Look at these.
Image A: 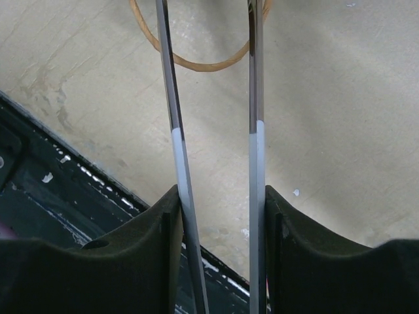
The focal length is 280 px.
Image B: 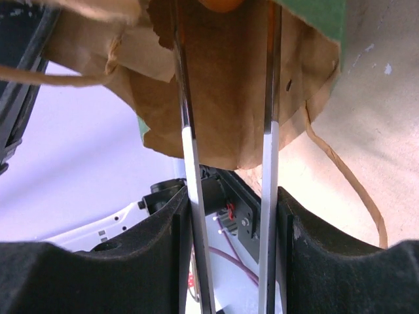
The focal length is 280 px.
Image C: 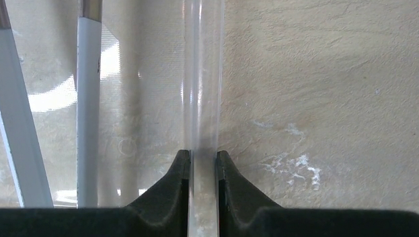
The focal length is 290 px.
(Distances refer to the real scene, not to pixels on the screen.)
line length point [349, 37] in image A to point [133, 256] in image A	22.4 cm
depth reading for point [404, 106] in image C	14.4 cm
